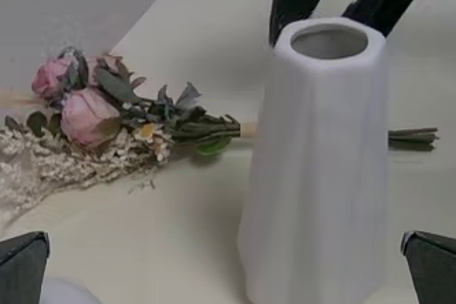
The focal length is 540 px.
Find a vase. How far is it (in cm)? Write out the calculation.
Position in the image: (315, 209)
Edge pixels: (250, 168), (386, 173)
Span in pixels = √((386 - 250)² + (173 - 168)²) = 136 px
Actual span ≈ 6.0 cm
Distance from the camera = focal length · actual span / span in pixels = 540 · 6.0 / 136 = 23.8 cm
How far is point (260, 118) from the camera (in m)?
0.234
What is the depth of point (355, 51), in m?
0.216
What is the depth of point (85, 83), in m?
0.361
